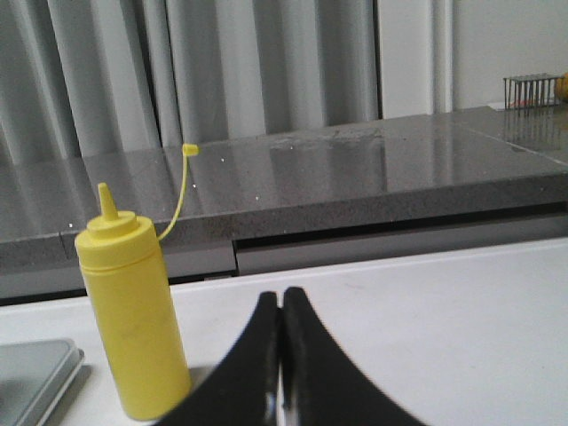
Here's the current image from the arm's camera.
Tell me how far into the scene the point at (x=453, y=59) sits, measured from the camera. Report lengths in cm.
=> 112.4 centimeters
How far into the scene is the point at (x=400, y=393), counting from the camera? Report lengths in cm.
=> 37.3 centimeters
What depth would a depth sensor at the camera report for the point at (x=408, y=256)? Report lengths in cm.
=> 60.2 centimeters
Hey, which is nearer the camera, the point at (x=222, y=259) or the point at (x=32, y=378)?
=> the point at (x=32, y=378)
At what distance from the camera does the point at (x=285, y=114) appear? Report lengths in cm.
=> 121.1 centimeters
Straight-line distance, the point at (x=222, y=259) to the point at (x=453, y=59)? Report lengths in cm.
=> 85.5 centimeters
